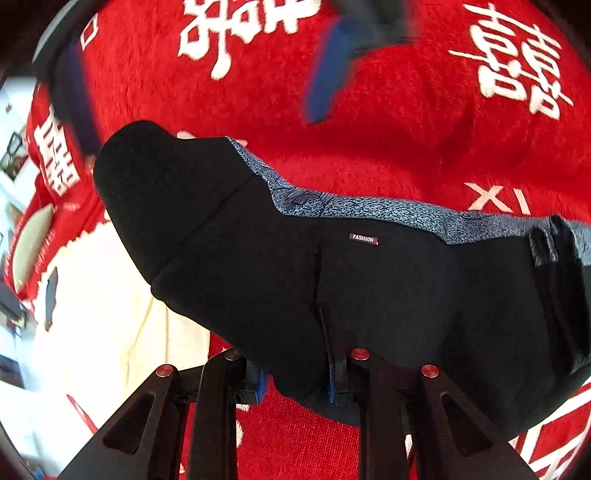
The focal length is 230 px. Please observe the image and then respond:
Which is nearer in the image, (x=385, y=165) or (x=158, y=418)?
(x=158, y=418)

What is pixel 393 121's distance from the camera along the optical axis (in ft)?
0.686

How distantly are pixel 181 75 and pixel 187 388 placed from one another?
32.7 cm

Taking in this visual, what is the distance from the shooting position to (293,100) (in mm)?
218

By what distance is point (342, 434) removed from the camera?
123 mm

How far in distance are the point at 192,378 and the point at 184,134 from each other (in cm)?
33.4

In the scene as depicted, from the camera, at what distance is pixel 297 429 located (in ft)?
0.427

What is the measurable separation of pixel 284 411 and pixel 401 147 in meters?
0.296

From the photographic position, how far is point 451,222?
169 mm

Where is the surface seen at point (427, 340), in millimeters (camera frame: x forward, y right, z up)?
(127, 89, -61)

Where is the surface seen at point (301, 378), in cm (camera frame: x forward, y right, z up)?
(8.3, 0.2, -5.2)

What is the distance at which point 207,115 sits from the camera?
25.0cm

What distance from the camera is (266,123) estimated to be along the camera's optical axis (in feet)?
0.828

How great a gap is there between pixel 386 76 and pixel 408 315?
8.79 inches

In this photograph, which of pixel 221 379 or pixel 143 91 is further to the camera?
pixel 143 91

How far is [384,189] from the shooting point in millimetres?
256
